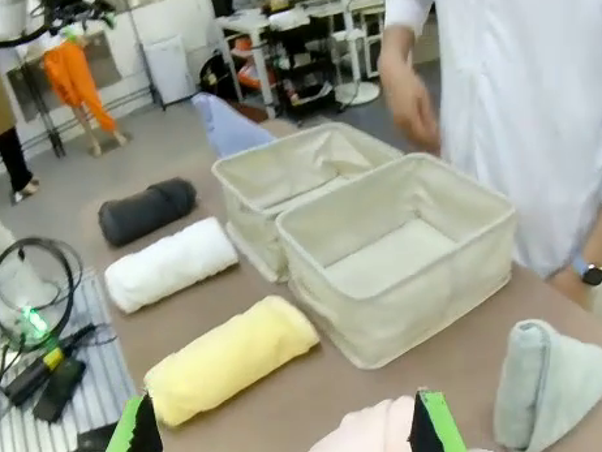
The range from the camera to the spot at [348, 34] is 10.3 feet.
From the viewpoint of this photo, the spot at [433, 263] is 1.8 feet away.
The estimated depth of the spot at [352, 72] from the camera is 11.7 feet.
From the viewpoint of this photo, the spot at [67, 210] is 9.6 feet away.
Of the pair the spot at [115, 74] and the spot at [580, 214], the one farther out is the spot at [115, 74].
